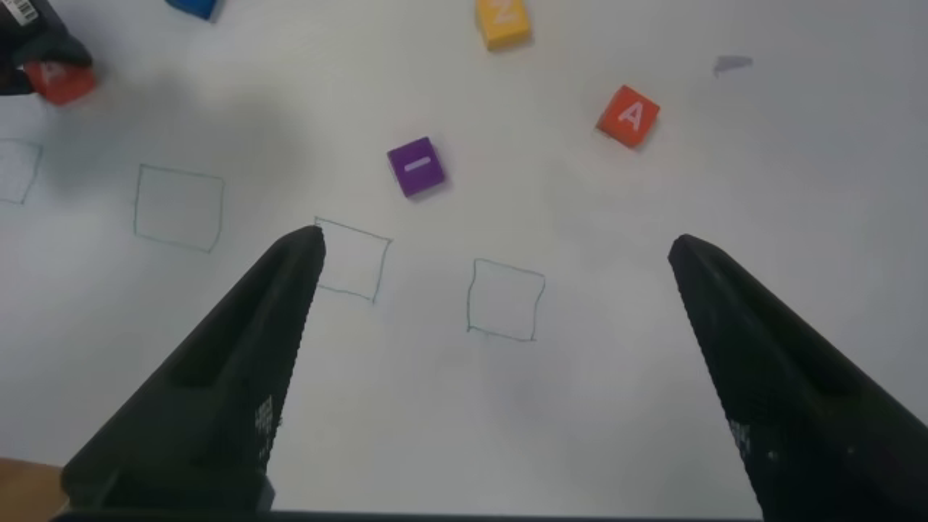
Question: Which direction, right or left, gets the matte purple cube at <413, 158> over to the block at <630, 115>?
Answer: right

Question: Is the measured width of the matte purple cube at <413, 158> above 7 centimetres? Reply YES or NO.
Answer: NO

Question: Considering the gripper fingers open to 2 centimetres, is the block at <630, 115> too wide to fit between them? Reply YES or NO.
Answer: YES

